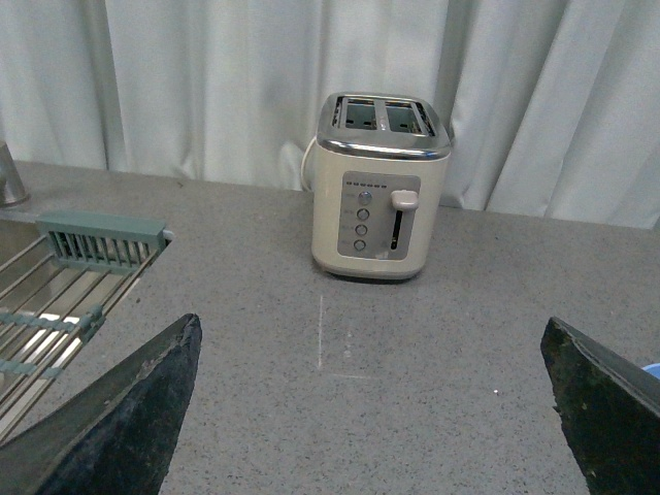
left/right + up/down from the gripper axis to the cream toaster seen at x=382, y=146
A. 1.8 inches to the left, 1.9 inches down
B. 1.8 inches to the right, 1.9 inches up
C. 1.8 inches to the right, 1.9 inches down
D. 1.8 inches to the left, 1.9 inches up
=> C
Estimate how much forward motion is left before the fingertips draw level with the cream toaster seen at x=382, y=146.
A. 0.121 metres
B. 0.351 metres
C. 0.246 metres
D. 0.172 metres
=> B
